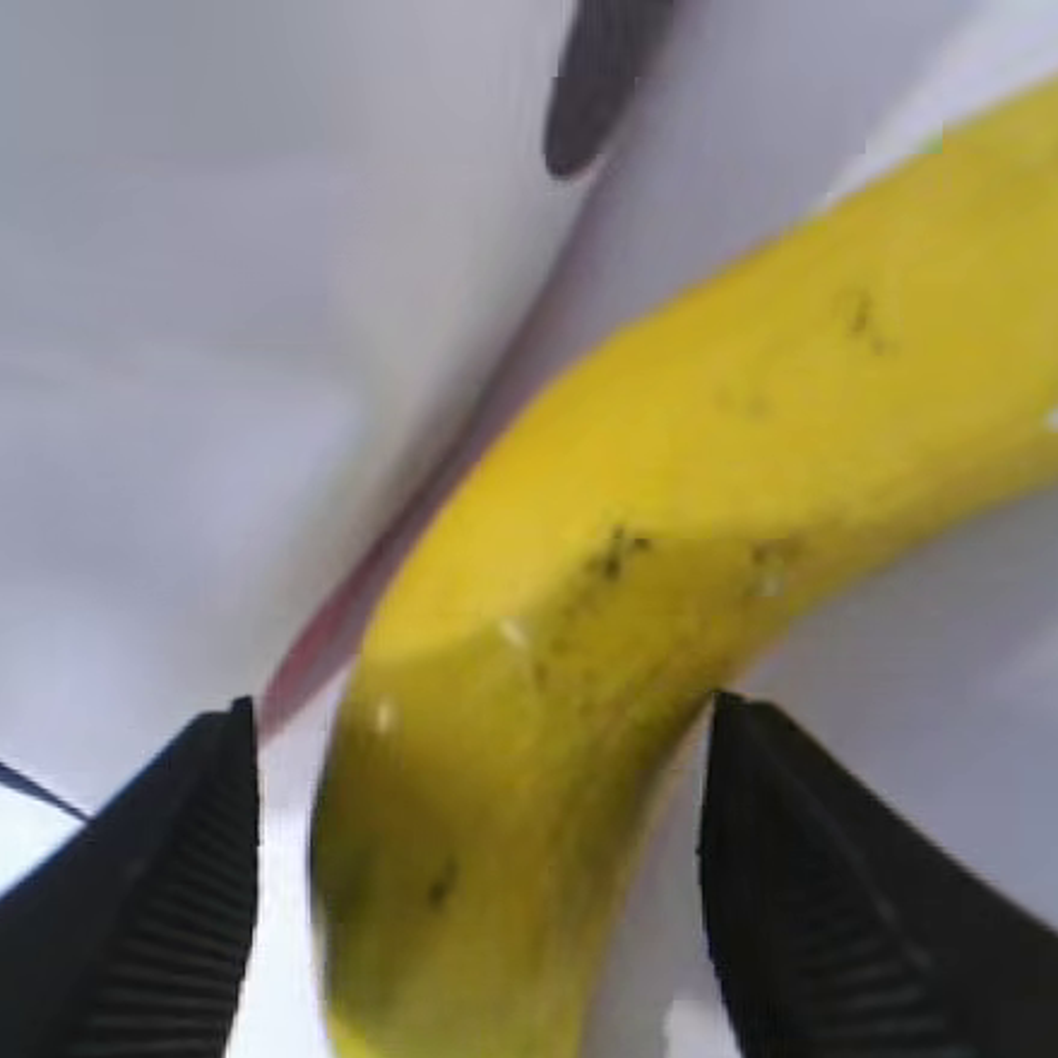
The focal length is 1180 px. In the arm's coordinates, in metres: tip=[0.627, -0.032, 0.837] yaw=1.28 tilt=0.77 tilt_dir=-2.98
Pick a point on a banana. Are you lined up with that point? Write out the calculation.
Banana: at (1023, 306)
Where the gripper would land if lowered straight down: (475, 780)
Offset right in the image ≈ 0.054 m
Offset up in the image ≈ 0.035 m
Image right, in the arm's axes = (cos(yaw), sin(yaw)) = (cos(1.28), sin(1.28)) = (0.287, 0.958)
Image up, in the arm's axes = (-sin(yaw), cos(yaw)) = (-0.958, 0.287)
Move = offset right * image right + offset up * image up = 0.054 * (0.287, 0.958) + 0.035 * (-0.958, 0.287) = (-0.018, 0.062) m
New position = tip + move = (0.627, -0.032) + (-0.018, 0.062) = (0.609, 0.030) m
Length of the move = sqrt((-0.018)^2 + 0.062^2) = 0.065 m
Lined up (within 0.02 m)? 0.065 >= 0.02, so no
